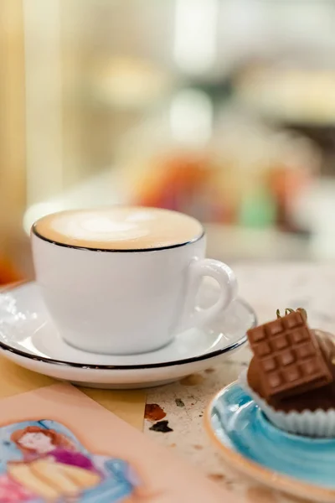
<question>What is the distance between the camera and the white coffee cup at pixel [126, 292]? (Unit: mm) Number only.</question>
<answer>541</answer>
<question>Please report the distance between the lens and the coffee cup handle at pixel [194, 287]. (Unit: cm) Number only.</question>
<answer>56.9</answer>
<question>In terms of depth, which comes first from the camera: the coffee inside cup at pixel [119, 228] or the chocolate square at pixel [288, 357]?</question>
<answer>chocolate square</answer>
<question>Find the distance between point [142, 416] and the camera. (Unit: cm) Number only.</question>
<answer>51.8</answer>
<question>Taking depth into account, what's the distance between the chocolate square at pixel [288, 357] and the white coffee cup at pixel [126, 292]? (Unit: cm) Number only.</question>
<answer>10.8</answer>
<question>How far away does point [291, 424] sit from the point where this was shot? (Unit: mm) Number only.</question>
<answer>474</answer>
